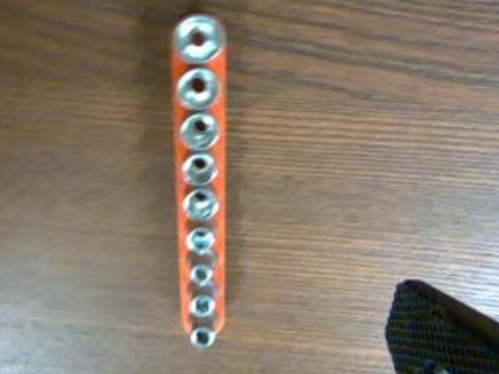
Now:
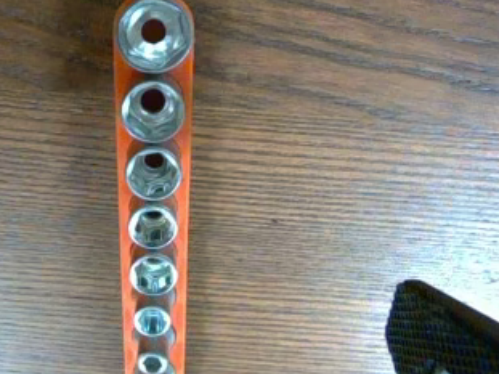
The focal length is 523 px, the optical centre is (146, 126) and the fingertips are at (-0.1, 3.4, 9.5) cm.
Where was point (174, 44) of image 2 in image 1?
[211, 50]
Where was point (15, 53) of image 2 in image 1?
[103, 59]
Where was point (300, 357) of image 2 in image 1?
[313, 286]
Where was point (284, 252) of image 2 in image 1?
[296, 201]
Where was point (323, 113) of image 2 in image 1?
[317, 96]
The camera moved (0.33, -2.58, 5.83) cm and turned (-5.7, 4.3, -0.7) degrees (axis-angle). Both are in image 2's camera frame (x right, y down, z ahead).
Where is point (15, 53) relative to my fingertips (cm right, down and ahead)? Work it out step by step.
In image 1: (103, 59)
Lens distortion: small
With the camera's turn undone = (103, 59) rotated by (5.7, -4.3, 0.7) degrees = (63, 4)
Parallax in y = 4 - 53 = -49 px
Pixels from centre = 4 - 126 = -122 px
Depth = (focal length · move down - pixels from centre · move ahead) / parallax = (523 · (-2.58) - (-122) · 5.83) / (-49) = (-1349.34 - (-711.26)) / (-49) = -638.08 / (-49) = 13.0 cm
Right of the camera = (x - centre x) · depth / focal length = (15 - 146) · 13.0 / 523 = -3.3 cm
Down from the camera = (y - centre y) · depth / focal length = (53 - 126) · 13.0 / 523 = -1.8 cm
Offset = (right, down, depth) - fingertips = (-3.3, -1.8, 13.0) - (-0.1, 3.4, 9.5) = (-3.2, -5.2, 3.5) cm
Between the fingers? no
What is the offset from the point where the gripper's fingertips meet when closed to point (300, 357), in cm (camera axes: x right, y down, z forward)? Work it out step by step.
In image 1: (313, 286)
Lens distortion: small
With the camera's turn undone = (313, 286) rotated by (5.7, -4.3, 0.7) degrees = (266, 230)
Parallax in y = 230 - 357 = -127 px
Pixels from centre = 230 - 126 = 104 px
Depth = (focal length · move down - pixels from centre · move ahead) / parallax = (523 · (-2.58) - 104 · 5.83) / (-127) = (-1349.34 - 606.32) / (-127) = -1955.66 / (-127) = 15.4 cm
Right of the camera = (x - centre x) · depth / focal length = (300 - 146) · 15.4 / 523 = 4.5 cm
Down from the camera = (y - centre y) · depth / focal length = (357 - 126) · 15.4 / 523 = 6.8 cm
Offset = (right, down, depth) - fingertips = (4.5, 6.8, 15.4) - (-0.1, 3.4, 9.5) = (4.6, 3.4, 5.9) cm
Between the fingers? no
